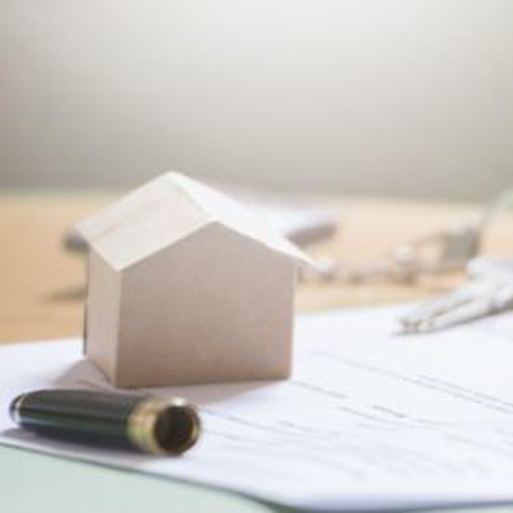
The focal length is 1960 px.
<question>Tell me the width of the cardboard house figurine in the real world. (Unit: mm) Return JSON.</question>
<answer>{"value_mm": 57}</answer>
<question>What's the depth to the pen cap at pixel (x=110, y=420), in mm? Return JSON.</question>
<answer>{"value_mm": 416}</answer>
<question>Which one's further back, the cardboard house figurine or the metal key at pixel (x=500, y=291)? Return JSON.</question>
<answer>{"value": "metal key"}</answer>
